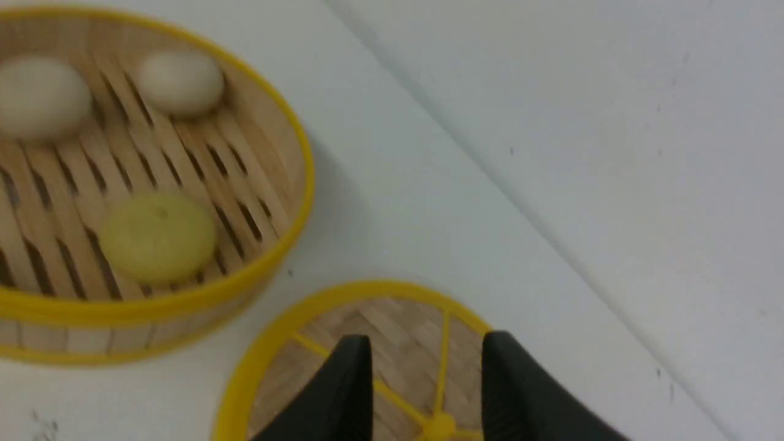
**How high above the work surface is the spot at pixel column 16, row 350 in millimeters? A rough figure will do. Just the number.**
20

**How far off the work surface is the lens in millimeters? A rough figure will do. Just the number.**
315

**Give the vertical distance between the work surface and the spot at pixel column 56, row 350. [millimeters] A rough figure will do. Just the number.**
28

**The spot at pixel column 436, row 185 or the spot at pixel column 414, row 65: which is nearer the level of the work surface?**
spot at pixel column 436, row 185

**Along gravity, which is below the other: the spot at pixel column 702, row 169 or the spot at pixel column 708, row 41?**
spot at pixel column 702, row 169

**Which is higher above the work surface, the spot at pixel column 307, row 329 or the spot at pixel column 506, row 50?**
spot at pixel column 506, row 50

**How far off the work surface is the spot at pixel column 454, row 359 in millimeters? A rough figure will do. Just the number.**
32

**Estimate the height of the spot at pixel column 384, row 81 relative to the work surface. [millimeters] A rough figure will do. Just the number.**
0

